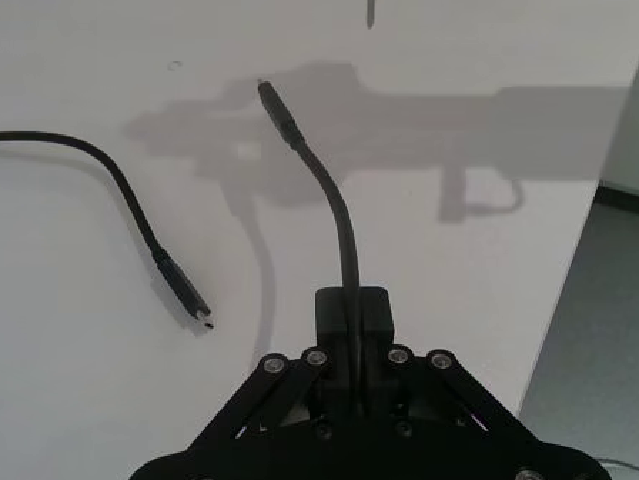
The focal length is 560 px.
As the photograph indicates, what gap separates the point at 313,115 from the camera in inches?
12.76

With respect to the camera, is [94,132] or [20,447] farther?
[94,132]

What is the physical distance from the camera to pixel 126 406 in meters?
0.217

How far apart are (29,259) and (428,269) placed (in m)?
0.183

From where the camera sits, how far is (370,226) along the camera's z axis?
0.902ft

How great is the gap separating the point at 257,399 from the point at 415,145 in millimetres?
212

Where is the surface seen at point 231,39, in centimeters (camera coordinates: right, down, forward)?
(-5.8, -13.2, 37.3)

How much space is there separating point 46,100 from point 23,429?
0.644 feet

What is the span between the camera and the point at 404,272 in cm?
25.9

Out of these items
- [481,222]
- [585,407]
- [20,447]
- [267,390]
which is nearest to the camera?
[267,390]

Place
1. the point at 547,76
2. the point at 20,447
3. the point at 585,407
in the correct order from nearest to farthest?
the point at 20,447 < the point at 547,76 < the point at 585,407

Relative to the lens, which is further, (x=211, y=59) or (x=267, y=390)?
(x=211, y=59)

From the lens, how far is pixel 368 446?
0.105 m

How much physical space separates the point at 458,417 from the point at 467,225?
16.2 centimetres

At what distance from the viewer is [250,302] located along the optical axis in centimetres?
25.0

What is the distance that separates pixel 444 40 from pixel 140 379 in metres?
0.285

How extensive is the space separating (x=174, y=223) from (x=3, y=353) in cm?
9.2

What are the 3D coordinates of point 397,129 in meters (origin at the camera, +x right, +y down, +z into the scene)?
(0.044, -0.063, 0.319)

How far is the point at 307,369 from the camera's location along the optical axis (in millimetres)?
141

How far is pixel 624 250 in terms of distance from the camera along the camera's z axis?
3.543 feet

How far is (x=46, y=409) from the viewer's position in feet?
0.703

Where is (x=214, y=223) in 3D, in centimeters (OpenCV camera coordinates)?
(-5.1, -0.8, 27.7)
